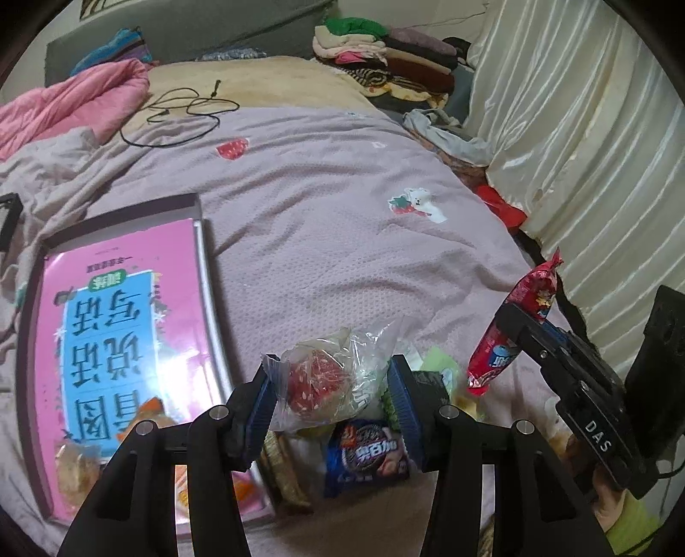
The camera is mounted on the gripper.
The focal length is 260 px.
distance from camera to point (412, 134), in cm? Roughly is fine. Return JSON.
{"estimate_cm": 122}
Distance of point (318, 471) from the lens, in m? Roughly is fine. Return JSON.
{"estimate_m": 0.16}
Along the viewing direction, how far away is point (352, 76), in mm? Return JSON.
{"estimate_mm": 1117}
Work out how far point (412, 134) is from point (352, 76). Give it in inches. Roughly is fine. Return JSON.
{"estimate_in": 19}
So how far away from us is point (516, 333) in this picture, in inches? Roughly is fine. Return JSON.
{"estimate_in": 5}
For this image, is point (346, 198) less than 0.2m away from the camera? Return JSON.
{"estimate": false}
